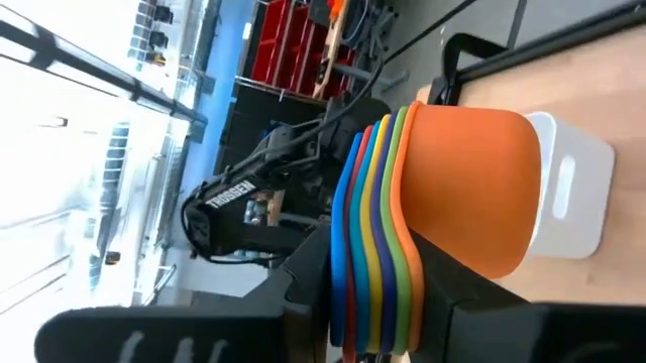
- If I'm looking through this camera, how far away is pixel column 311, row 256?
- 8.0 centimetres
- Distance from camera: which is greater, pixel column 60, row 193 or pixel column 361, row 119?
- pixel column 60, row 193
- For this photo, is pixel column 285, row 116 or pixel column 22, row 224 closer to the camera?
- pixel column 22, row 224
